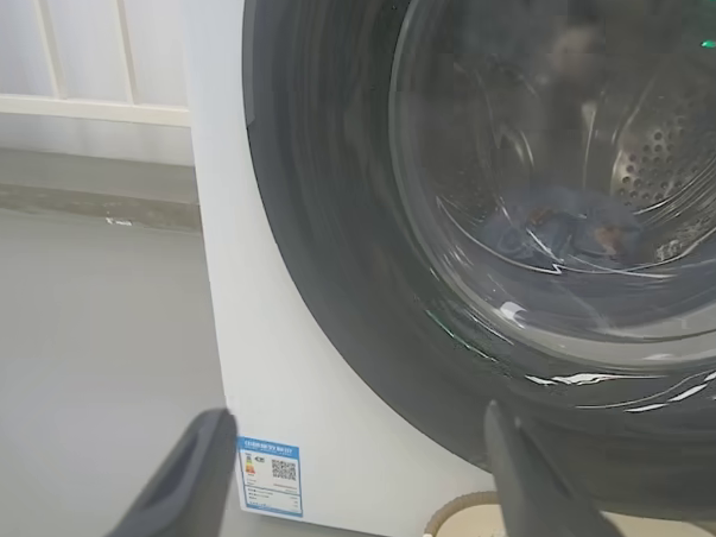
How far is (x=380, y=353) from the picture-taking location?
1.474 feet

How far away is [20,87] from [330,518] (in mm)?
1213

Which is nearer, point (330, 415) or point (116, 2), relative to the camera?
point (330, 415)

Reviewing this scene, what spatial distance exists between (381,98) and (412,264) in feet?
0.39

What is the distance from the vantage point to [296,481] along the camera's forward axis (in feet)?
1.89

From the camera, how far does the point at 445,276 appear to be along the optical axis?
0.44m

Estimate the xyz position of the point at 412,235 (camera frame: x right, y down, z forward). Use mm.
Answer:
(41, -23, 434)

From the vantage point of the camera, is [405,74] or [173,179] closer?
[405,74]

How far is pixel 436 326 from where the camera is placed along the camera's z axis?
43.5 centimetres

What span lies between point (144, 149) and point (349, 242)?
1117 millimetres

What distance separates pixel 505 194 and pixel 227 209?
0.692ft

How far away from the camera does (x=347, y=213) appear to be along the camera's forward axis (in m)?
0.42

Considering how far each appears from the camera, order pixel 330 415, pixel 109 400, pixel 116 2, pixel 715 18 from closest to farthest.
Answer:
pixel 715 18, pixel 330 415, pixel 109 400, pixel 116 2

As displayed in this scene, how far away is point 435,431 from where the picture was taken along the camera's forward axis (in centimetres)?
47.3

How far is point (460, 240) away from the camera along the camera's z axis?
0.44m

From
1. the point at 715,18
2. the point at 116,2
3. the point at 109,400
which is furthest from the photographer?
the point at 116,2

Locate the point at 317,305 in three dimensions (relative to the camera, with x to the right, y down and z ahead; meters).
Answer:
(-0.031, 0.030, 0.446)

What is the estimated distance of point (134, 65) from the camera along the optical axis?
48.74 inches

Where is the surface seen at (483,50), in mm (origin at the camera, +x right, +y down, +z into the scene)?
(82, -141, 384)

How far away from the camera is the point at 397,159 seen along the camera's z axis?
420mm

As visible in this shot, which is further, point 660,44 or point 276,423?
point 276,423

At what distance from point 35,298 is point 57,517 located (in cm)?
55.2

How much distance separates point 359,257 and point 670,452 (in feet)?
0.90
